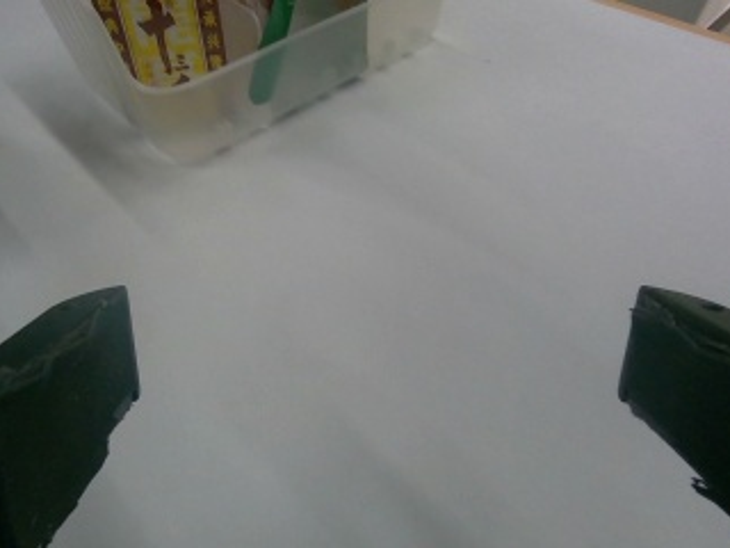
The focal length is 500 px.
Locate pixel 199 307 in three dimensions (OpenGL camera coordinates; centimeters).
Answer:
(-7.1, -1.4, -21.0)

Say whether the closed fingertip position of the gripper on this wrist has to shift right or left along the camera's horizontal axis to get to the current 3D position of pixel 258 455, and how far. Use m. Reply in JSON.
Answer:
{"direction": "left", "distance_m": 0.039}

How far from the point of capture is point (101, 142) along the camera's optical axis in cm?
27.8

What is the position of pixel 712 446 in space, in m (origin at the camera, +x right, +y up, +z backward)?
(0.049, -0.024, -0.073)

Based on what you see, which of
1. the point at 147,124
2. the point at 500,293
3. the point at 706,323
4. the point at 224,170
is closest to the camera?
the point at 706,323

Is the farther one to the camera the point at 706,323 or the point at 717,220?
the point at 717,220

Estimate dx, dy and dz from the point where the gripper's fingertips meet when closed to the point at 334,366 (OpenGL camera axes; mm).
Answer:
(-14, -30, -82)

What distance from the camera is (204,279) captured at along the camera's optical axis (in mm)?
219

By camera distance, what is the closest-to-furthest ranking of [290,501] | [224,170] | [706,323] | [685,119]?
[706,323]
[290,501]
[224,170]
[685,119]

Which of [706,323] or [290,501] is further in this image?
[290,501]

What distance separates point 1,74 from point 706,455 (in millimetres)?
424

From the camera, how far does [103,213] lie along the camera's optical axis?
243mm

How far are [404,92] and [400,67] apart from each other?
1.15 inches

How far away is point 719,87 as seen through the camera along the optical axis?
12.48 inches

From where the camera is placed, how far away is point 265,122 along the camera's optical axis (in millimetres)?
280

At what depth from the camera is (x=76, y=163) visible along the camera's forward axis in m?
0.27

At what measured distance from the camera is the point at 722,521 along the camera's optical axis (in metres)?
0.16

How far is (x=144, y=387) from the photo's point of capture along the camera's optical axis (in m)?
0.19

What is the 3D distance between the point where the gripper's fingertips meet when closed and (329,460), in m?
0.08

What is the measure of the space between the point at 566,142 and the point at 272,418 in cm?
21.8

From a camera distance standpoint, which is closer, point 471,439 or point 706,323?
point 706,323

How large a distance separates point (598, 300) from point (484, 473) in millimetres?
93

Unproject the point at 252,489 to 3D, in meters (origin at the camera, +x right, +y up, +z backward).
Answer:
(-0.038, -0.073, -0.165)

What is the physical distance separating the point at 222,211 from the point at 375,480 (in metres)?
0.15

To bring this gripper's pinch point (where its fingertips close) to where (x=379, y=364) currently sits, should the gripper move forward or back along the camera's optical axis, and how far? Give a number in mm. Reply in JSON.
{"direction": "forward", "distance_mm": 83}

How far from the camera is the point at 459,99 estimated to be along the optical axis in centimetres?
30.8
